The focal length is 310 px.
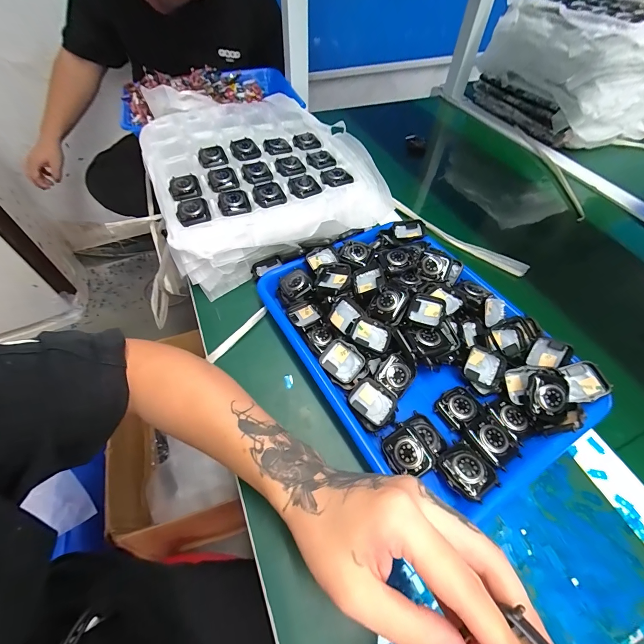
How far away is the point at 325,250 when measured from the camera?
41.5 cm

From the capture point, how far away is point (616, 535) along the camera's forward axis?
26.4cm

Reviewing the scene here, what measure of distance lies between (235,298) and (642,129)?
2.896 feet

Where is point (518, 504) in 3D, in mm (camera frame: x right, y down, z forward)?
(173, 160, 276)

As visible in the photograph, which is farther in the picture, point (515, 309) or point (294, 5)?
point (294, 5)

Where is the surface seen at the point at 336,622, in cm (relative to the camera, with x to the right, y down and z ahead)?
(1.1, 22.7, 23.7)

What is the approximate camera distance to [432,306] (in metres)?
0.36

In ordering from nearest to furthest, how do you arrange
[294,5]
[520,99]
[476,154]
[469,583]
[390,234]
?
[469,583]
[390,234]
[294,5]
[520,99]
[476,154]

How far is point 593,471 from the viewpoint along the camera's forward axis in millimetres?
294

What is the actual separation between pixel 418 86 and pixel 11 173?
5.187 ft

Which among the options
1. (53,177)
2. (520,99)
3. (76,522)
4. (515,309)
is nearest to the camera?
(515,309)

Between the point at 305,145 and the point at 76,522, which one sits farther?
the point at 76,522

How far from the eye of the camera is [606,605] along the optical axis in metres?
0.24

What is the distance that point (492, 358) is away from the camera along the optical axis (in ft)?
1.10

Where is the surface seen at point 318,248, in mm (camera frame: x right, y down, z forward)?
(-4, -96, 411)

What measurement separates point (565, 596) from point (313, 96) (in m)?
1.51

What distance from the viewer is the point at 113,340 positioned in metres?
0.29

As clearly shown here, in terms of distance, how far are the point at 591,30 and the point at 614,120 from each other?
0.573 feet

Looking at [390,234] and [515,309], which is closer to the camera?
[515,309]

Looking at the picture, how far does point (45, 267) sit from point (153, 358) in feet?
3.85

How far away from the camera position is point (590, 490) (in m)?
0.29

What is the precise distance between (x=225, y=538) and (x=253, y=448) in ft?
2.64

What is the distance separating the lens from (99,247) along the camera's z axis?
1.41 m
